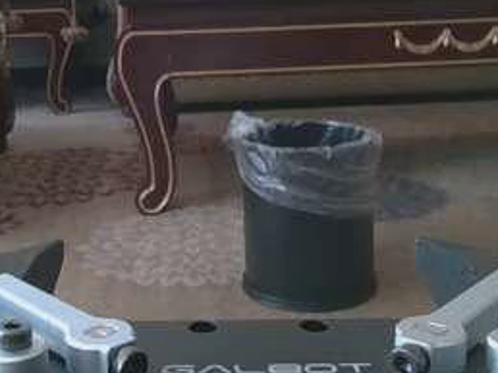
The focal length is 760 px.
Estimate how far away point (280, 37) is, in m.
1.66
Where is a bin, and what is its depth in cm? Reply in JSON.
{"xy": [309, 211], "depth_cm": 116.5}
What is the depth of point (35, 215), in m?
1.72
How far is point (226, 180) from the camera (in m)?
1.96
